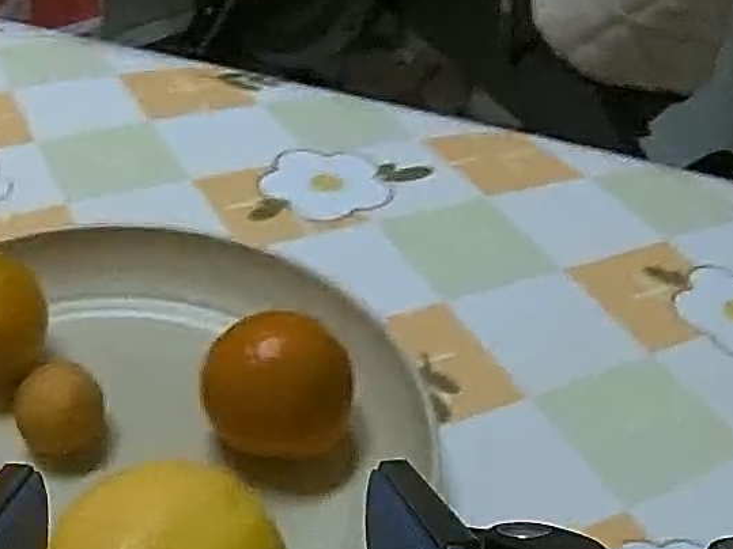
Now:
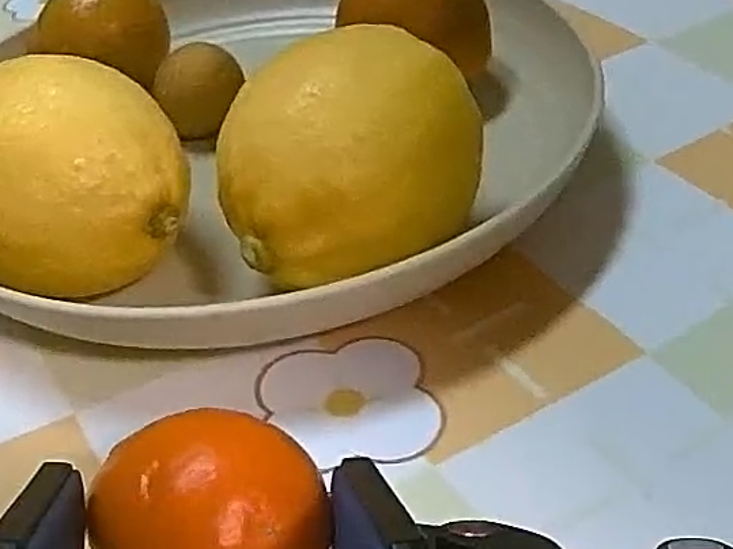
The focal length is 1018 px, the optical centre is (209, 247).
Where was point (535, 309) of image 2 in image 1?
out of view
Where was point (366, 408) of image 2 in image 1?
out of view
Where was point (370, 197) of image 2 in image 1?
out of view
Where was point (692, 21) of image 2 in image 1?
[582, 371]
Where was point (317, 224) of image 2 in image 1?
out of view
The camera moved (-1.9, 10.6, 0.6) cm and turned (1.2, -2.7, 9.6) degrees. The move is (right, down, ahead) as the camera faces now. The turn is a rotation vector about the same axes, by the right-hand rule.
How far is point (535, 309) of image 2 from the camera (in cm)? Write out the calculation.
In image 1: out of view, so can't triangulate
Depth ≈ 22.2 cm
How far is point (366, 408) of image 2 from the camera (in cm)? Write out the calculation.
In image 1: out of view, so can't triangulate
Depth ≈ 20.9 cm
